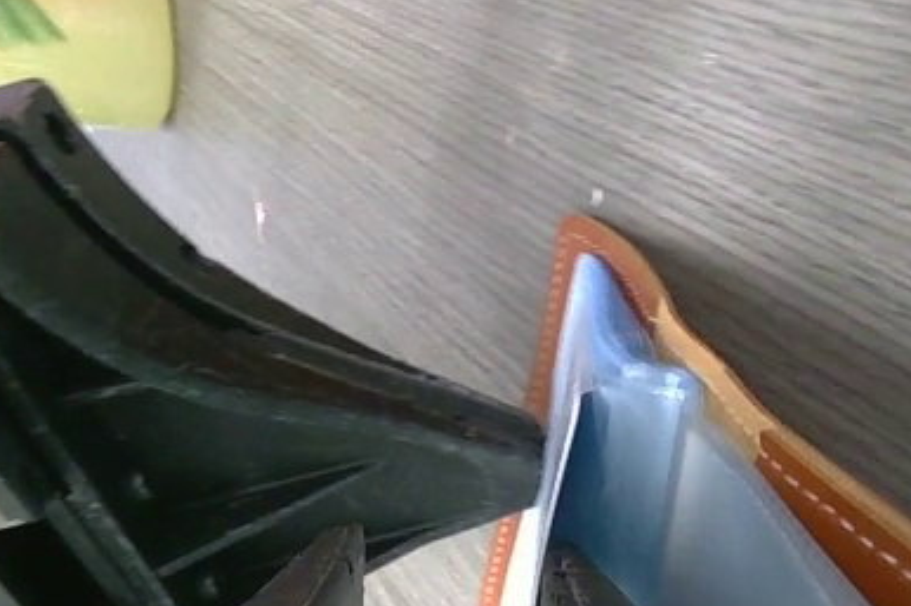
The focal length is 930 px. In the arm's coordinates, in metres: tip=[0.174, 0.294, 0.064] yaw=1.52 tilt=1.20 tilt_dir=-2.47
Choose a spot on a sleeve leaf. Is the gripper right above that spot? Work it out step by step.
Sleeve leaf: at (638, 503)
Going straight down, the gripper lands at: (677, 525)
Gap right in the image ≈ 0.023 m (as if seen from straight overhead; perspective puts the point's pixel left of the landing spot)
Gap up in the image ≈ 0.009 m
Image right, in the arm's axes = (cos(yaw), sin(yaw)) = (cos(1.52), sin(1.52)) = (0.051, 0.999)
Image up, in the arm's axes = (-sin(yaw), cos(yaw)) = (-0.999, 0.051)
Move = gap right × image right + gap up × image up = 0.023 × (0.051, 0.999) + 0.009 × (-0.999, 0.051) = (-0.008, 0.023) m
Target = tip + move = (0.174, 0.294) + (-0.008, 0.023) = (0.166, 0.317) m
Length of the move = √((-0.008)² + 0.023²) = 0.024 m
Lined up (within 0.02 m)? 0.024 ≥ 0.02, so no
